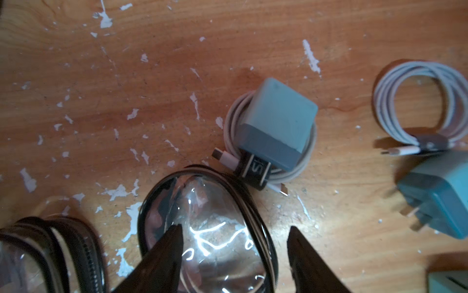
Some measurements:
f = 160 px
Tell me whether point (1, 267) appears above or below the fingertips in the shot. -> below
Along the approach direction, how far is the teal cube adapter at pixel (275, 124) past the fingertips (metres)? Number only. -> 0.032
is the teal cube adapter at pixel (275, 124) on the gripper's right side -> yes
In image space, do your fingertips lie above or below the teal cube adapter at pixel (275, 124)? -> below
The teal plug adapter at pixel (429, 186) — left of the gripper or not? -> no
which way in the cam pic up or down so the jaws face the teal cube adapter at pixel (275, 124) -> up
